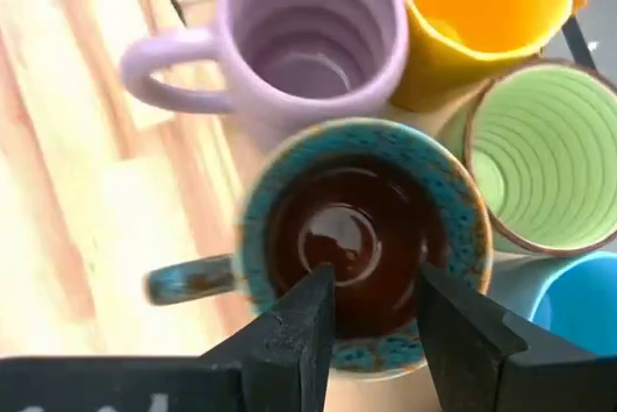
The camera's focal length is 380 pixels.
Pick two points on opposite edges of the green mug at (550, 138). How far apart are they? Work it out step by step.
Physical size ≈ 8.7 cm
Opposite edges: (524, 64), (590, 249)
Size in pixels = √((590 − 524)² + (249 − 64)²) = 196 px
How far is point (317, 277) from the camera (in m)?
0.094
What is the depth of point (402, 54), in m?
0.162
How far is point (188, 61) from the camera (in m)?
0.163
